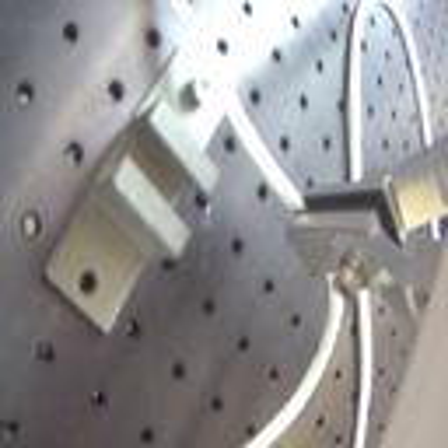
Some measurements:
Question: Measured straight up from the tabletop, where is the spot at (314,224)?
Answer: Roughly 5.3 cm

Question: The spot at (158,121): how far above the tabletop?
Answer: Roughly 2.9 cm

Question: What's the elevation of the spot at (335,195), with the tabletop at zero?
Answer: Roughly 5.3 cm

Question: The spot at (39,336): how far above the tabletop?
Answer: Roughly 0.0 cm

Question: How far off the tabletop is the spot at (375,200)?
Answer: Roughly 7.1 cm

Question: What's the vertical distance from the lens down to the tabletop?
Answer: Roughly 13.6 cm

